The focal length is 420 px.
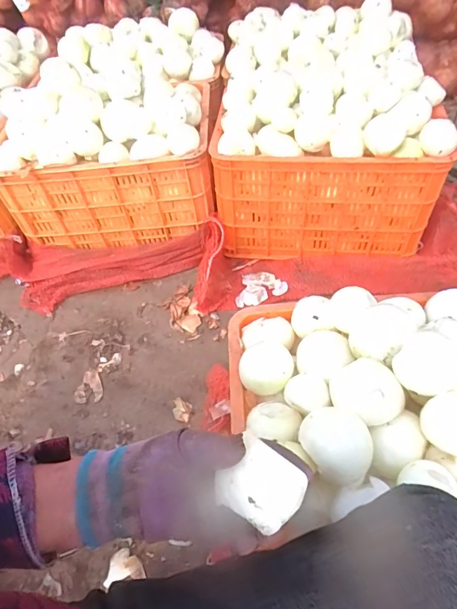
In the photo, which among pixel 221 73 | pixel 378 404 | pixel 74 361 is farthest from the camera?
pixel 221 73

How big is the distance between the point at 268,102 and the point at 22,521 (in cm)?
95.1

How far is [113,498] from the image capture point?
298mm

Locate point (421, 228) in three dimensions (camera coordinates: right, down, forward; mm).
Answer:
(467, -184, 1028)

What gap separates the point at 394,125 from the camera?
90.0 centimetres

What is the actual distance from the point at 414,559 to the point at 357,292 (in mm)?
327

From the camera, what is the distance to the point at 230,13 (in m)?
1.897

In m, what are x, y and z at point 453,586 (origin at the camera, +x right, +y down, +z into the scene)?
(0.148, 0.186, 0.271)

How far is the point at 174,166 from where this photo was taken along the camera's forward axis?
38.27 inches

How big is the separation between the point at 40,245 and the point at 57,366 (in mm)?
387

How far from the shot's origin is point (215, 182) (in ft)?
3.290

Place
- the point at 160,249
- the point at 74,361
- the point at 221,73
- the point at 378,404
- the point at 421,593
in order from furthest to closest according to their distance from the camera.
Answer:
the point at 221,73 > the point at 160,249 > the point at 74,361 > the point at 378,404 > the point at 421,593

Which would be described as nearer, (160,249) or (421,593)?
(421,593)

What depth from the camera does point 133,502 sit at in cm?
30.3

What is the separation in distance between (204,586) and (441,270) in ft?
3.058

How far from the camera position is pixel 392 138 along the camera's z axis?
35.30 inches

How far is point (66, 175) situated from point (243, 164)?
1.360 ft

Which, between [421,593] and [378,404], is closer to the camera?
[421,593]

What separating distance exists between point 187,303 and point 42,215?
449mm

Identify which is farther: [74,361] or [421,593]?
[74,361]

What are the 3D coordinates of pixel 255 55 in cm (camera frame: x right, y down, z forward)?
(7.7, -71.8, 124.4)

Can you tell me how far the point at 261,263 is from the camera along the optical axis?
1092mm

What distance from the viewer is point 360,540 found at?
306mm
